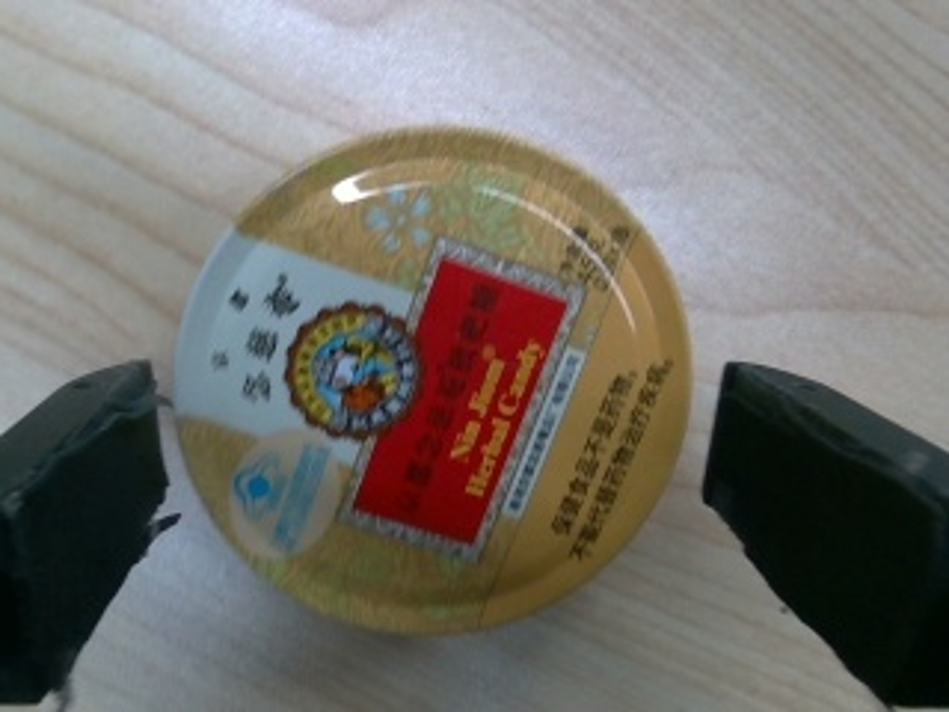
Compared with 14 cm, is the round candy tin near (431,378) wider?
[A] No
[B] Yes
Answer: A
Work out the camera-relative left/right, up/down and forward/back move that takes the red label near (490,324) to the spot where the round candy tin near (431,378) is.
Answer: 0.8 cm to the left / 0.7 cm down / 0.1 cm forward
